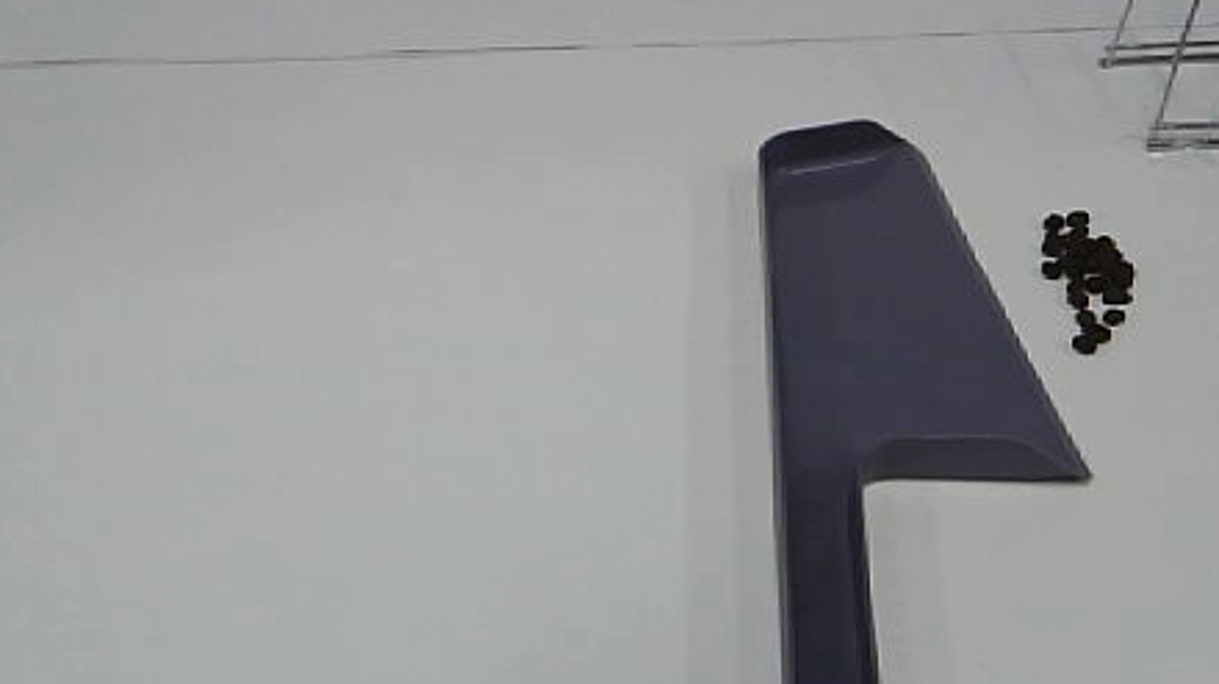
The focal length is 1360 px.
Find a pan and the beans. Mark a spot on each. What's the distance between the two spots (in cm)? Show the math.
Pan: at (899, 383), depth ≈ 49.9 cm
Beans: at (1090, 281), depth ≈ 53.7 cm
Difference in the image plane ≈ 9.1 cm
Depth difference = 53.7 - 49.9 = 3.8 cm
Distance = sqrt(difference in the image plane^2 + depth difference^2) = sqrt(9.1^2 + 3.8^2) = 9.9 cm
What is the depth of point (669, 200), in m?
0.572
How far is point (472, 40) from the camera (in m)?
0.649
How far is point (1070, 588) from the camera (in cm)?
44.4
